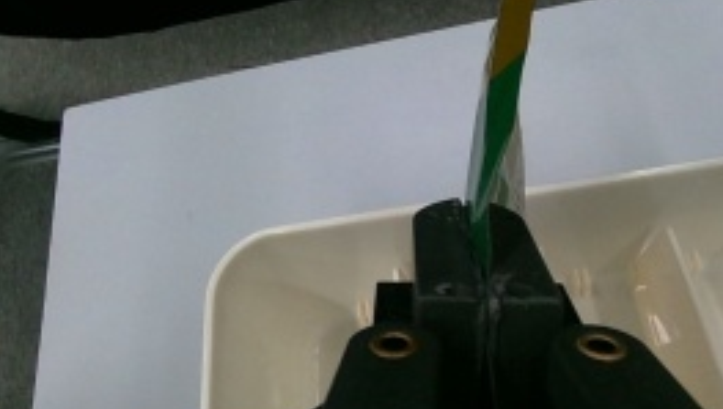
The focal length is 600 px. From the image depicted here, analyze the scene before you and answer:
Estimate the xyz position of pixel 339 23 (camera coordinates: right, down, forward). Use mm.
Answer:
(-43, -374, 1236)

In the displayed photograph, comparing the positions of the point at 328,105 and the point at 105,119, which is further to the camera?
the point at 105,119

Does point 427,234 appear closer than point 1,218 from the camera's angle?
Yes

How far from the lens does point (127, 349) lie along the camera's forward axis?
0.31 metres

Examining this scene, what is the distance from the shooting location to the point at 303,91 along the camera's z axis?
36.3cm

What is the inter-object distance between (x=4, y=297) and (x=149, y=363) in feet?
3.29

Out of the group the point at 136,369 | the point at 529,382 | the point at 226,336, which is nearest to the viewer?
the point at 529,382

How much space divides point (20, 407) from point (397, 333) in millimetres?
1164

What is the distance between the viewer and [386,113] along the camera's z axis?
34.6 centimetres

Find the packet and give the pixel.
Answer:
(501,80)

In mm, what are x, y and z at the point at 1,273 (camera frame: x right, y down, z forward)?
(-673, 129, 1166)

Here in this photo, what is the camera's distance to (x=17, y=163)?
127.8cm

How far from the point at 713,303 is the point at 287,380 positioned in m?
0.19

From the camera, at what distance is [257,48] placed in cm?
125.9

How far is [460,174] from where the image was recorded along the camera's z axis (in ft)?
1.05

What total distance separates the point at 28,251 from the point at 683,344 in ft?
3.98

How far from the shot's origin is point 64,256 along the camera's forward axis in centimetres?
34.4

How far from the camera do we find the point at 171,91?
15.05 inches
